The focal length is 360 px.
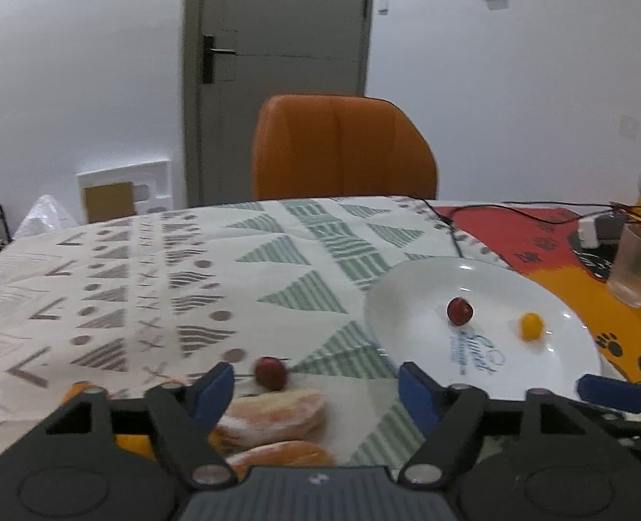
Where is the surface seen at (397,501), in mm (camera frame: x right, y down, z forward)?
(13, 40, 50)

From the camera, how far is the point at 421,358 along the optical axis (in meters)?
0.264

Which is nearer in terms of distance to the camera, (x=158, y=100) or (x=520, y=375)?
(x=520, y=375)

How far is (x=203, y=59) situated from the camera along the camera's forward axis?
1.350 meters

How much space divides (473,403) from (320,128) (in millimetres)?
774

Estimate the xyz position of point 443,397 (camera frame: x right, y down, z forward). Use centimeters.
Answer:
(3.9, 4.3, 10.4)

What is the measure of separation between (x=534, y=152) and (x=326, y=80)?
1.082 metres

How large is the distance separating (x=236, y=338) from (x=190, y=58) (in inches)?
59.08

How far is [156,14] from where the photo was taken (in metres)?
1.168

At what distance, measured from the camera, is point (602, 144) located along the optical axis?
0.631 meters

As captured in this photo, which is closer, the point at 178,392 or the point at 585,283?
the point at 178,392

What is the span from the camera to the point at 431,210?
54.5cm

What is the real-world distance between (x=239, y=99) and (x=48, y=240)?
1.296m

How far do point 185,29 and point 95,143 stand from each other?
0.640 meters

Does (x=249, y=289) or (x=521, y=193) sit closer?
(x=249, y=289)

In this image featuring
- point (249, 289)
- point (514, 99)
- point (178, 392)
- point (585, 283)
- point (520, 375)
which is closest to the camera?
point (178, 392)

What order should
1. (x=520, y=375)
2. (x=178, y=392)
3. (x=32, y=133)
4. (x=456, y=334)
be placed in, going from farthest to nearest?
(x=32, y=133) > (x=456, y=334) > (x=520, y=375) > (x=178, y=392)

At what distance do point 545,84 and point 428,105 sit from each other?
55.2 centimetres

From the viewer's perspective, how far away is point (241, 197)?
1.719m

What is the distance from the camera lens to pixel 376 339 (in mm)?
233

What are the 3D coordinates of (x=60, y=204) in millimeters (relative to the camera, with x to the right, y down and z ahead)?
(-1144, -265, 1278)

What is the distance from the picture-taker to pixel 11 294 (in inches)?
11.55

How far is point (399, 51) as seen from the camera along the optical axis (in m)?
1.350
